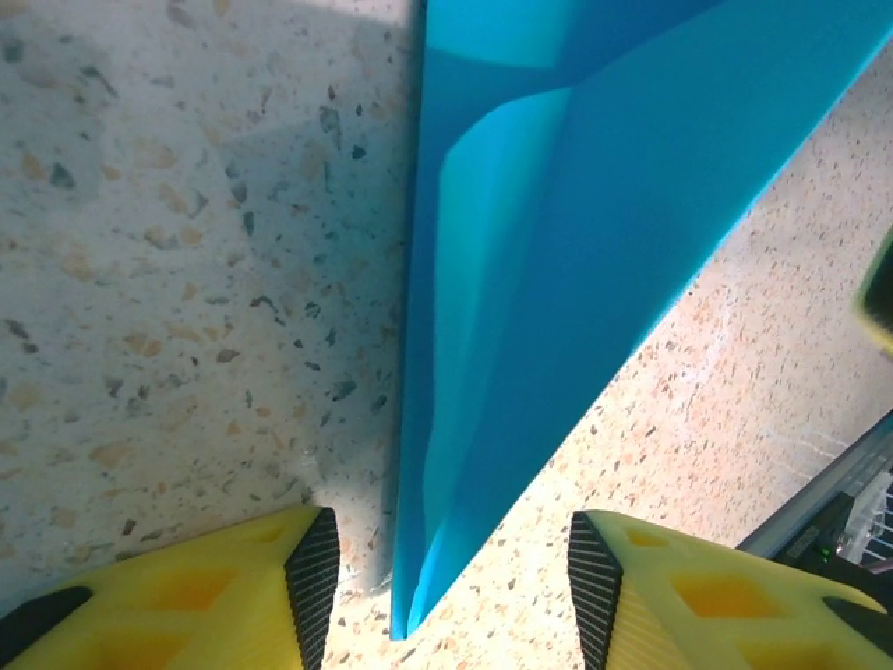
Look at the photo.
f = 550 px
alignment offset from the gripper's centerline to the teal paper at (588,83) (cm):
right: 2.3; up: 6.9
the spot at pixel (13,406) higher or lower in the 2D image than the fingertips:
higher
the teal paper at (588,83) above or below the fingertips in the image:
above
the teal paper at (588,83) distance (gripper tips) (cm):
8.3
